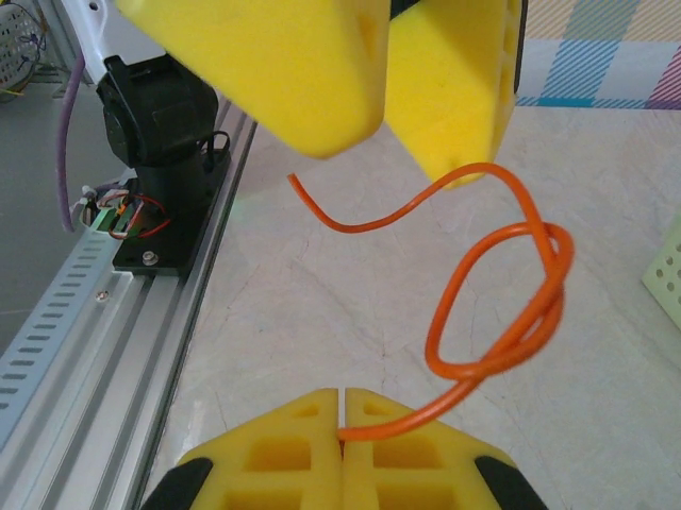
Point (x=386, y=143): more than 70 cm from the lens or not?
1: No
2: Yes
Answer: 1
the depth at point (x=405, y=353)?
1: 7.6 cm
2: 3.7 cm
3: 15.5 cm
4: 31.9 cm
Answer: 4
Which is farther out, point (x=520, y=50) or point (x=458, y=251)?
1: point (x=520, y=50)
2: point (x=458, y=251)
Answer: 2
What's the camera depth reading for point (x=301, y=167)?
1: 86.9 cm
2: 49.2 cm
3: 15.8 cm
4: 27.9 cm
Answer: 2
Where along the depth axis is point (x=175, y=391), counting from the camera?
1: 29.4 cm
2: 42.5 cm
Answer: 1
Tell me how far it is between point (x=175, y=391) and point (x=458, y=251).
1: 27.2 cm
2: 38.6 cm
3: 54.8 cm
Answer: 1
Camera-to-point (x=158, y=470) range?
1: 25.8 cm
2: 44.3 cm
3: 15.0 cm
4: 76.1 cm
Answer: 1
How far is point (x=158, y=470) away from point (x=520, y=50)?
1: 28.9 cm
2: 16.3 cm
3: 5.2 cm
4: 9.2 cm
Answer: 1
